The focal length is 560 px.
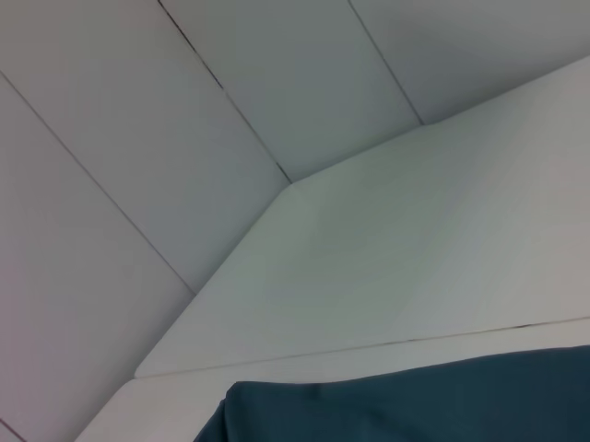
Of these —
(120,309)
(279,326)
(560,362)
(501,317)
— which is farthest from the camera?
(120,309)

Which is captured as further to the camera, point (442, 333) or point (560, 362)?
point (442, 333)

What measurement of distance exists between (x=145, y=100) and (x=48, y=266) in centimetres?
37.5

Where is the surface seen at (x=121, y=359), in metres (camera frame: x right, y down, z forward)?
(-0.319, 0.243, 1.003)

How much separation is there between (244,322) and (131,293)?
0.30 m

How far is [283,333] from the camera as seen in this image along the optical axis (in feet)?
2.40

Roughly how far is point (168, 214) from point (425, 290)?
2.126 ft

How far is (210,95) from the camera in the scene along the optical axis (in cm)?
121.5

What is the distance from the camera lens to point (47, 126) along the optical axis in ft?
3.19

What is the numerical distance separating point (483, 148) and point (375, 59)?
0.30 metres

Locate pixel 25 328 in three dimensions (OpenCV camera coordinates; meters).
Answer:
(-0.439, 0.168, 0.902)

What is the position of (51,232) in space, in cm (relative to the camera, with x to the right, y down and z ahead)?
(-42.1, 1.5, 95.2)

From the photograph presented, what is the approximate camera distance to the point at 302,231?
3.300ft

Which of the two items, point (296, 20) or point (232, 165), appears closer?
point (296, 20)

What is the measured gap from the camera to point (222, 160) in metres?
1.22

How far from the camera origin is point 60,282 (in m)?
0.95

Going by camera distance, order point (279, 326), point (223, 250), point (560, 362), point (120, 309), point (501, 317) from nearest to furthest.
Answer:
point (560, 362)
point (501, 317)
point (279, 326)
point (120, 309)
point (223, 250)

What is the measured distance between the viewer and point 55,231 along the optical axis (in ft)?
3.14

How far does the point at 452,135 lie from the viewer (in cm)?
92.8

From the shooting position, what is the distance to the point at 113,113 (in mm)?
1060

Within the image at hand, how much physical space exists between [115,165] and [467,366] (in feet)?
2.58

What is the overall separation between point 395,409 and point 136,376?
0.58 m

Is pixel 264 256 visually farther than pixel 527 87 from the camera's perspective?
Yes
